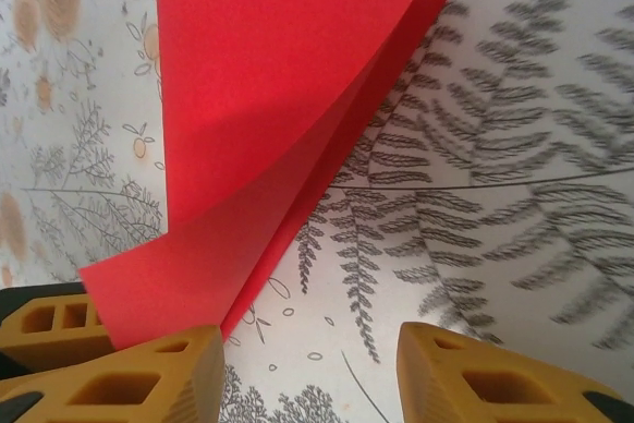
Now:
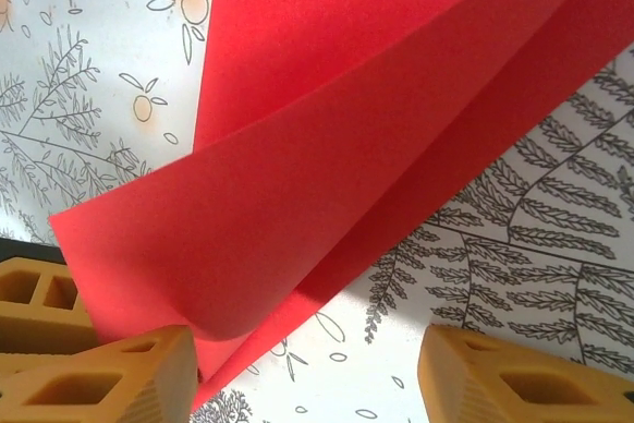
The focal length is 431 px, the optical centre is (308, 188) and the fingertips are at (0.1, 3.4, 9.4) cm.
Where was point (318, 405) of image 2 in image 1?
[283, 359]
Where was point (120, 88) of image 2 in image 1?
[124, 136]
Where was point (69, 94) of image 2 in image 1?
[92, 149]
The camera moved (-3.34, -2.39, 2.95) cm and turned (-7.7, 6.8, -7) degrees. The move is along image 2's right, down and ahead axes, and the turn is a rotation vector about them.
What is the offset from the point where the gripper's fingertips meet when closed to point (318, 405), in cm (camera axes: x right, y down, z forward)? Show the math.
In image 1: (283, 359)
Lens distortion: small
Without the rotation = (283, 359) rotated by (7.7, -6.8, 7) degrees = (216, 290)
Shift in y = 290 - 405 = -115 px
Pixels from centre = 290 - 188 = 102 px
Depth = (focal length × move down - pixels from centre × move ahead) / shift = (431 × (-2.39) - 102 × 2.95) / (-115) = (-1030.09 - 300.9) / (-115) = -1330.99 / (-115) = 11.6 cm
Right of the camera = (x - centre x) × depth / focal length = (318 - 308) × 11.6 / 431 = 0.3 cm
Down from the camera = (y - centre y) × depth / focal length = (405 - 188) × 11.6 / 431 = 5.8 cm
Offset = (right, down, depth) - fingertips = (0.3, 5.8, 11.6) - (0.1, 3.4, 9.4) = (0.2, 2.4, 2.2) cm
If I closed now, would that point be between the fingertips? no
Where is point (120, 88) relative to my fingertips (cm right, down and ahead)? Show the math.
In image 1: (124, 136)
Lens distortion: small
Without the rotation = (124, 136) rotated by (7.7, -6.8, 7) degrees = (66, 43)
Shift in x = 66 - 120 = -54 px
Pixels from centre = 66 - 308 = -242 px
Depth = (focal length × move right - pixels from centre × move ahead) / shift = (431 × (-3.34) - (-242) × 2.95) / (-54) = (-1439.54 - (-713.9)) / (-54) = -725.64 / (-54) = 13.4 cm
Right of the camera = (x - centre x) × depth / focal length = (120 - 308) × 13.4 / 431 = -5.8 cm
Down from the camera = (y - centre y) × depth / focal length = (88 - 188) × 13.4 / 431 = -3.1 cm
Offset = (right, down, depth) - fingertips = (-5.8, -3.1, 13.4) - (0.1, 3.4, 9.4) = (-5.9, -6.5, 4.0) cm
If I closed now, would that point be between the fingertips? no
